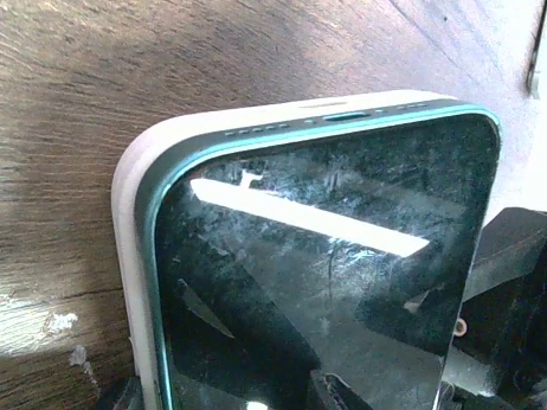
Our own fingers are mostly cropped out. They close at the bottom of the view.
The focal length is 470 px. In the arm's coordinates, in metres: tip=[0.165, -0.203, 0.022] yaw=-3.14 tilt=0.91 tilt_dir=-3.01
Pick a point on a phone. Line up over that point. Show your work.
Phone: pixel (297, 236)
Where the gripper would land: (227, 403)
Error right in the picture ≈ 0.011 m
Error up in the picture ≈ 0.035 m
Picture right, in the arm's axes = (cos(yaw), sin(yaw)) = (cos(-3.14), sin(-3.14)) = (-1.000, -0.002)
Picture up, in the arm's axes = (-sin(yaw), cos(yaw)) = (0.002, -1.000)
Move = error right × picture right + error up × picture up = 0.011 × (-1.000, -0.002) + 0.035 × (0.002, -1.000) = (-0.011, -0.035) m
New position = tip + move = (0.165, -0.203) + (-0.011, -0.035) = (0.154, -0.238) m
Distance to move = √((-0.011)² + (-0.035)²) = 0.037 m
Lined up already (within 0.02 m)? 0.037 ≥ 0.02, so no
